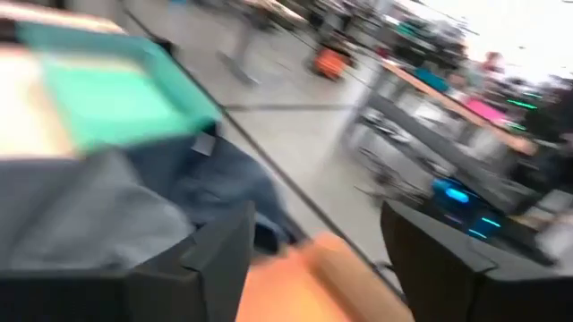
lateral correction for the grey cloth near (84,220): left
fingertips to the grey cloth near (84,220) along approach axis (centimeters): 10.1
